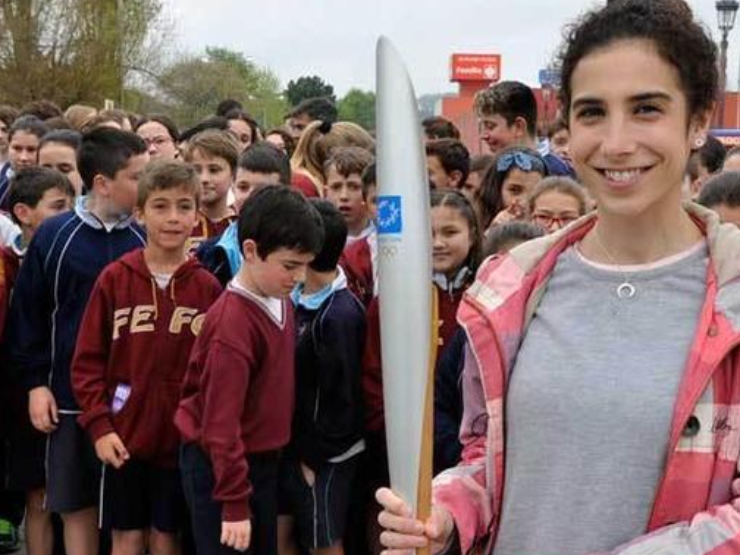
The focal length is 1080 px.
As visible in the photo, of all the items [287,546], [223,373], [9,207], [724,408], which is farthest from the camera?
[9,207]

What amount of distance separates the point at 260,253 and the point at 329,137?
9.50ft

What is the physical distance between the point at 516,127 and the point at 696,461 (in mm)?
5026

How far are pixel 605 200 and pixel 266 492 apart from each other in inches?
99.8

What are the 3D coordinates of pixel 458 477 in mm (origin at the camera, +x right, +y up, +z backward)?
(156, -352, -1893)

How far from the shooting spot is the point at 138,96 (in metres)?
32.7

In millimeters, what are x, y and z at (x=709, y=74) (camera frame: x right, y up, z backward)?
(568, 340, -1827)

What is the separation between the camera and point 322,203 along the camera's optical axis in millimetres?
4296

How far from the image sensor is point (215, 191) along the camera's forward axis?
5809mm

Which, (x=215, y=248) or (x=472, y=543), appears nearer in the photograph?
(x=472, y=543)

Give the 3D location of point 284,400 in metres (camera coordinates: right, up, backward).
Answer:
(-0.32, -0.46, -3.99)

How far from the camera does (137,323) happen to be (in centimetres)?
416

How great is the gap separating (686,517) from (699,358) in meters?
0.24

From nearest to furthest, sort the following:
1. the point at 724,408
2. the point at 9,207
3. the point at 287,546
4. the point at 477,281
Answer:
the point at 724,408 → the point at 477,281 → the point at 287,546 → the point at 9,207

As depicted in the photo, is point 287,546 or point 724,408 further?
point 287,546

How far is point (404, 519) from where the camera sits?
1.72 m

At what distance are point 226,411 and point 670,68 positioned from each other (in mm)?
2307

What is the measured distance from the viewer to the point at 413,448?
1.73 meters

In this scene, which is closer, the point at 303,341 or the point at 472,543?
the point at 472,543

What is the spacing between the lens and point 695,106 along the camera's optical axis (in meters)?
1.81

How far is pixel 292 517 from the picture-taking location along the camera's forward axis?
4.51 metres

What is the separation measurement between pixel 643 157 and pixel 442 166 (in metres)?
4.40

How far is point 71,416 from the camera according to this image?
4.43 metres
